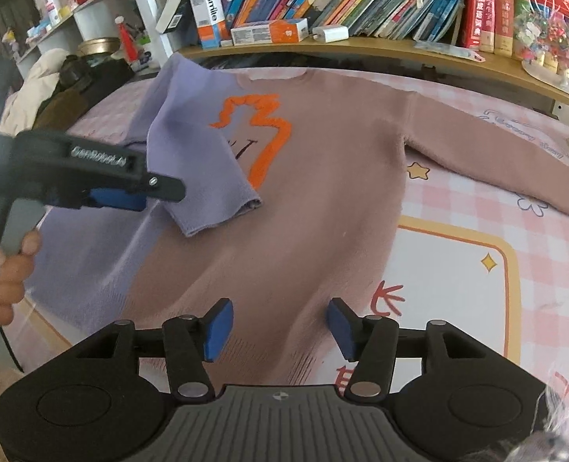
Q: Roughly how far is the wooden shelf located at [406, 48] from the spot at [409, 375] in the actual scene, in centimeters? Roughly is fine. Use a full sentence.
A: The actual distance between the wooden shelf located at [406, 48] and the spot at [409, 375] is close to 47 centimeters.
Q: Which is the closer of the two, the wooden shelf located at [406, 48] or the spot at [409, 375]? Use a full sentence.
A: Between the wooden shelf located at [406, 48] and the spot at [409, 375], the lens is nearest to the spot at [409, 375].
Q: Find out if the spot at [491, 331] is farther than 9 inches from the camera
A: nope
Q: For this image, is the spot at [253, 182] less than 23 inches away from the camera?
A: yep
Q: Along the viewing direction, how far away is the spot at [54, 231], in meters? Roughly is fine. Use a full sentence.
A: Along the camera's viewing axis, the spot at [54, 231] is 0.27 meters out.
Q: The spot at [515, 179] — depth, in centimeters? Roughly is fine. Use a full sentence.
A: The camera is separated from the spot at [515, 179] by 22 centimeters.
